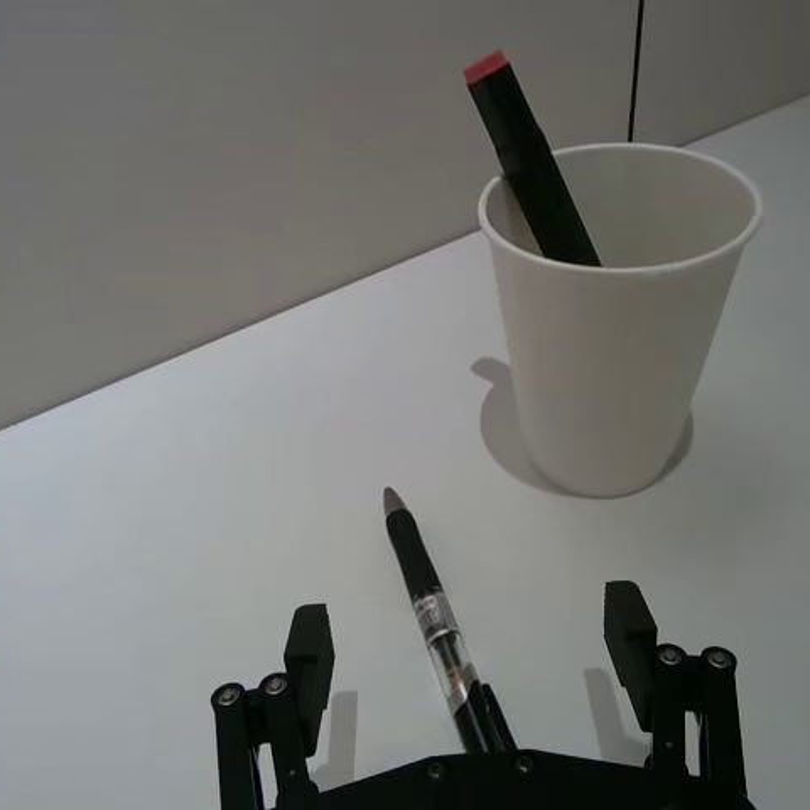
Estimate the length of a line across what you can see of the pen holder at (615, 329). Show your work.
Real size ≈ 13.1 cm
Edges: (529, 455), (643, 146)
Size in pixels = √((643 - 529)² + (455 - 146)²) = 329 px
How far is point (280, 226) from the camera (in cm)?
36.5
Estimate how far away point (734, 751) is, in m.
0.14
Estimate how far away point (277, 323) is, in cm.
38.5
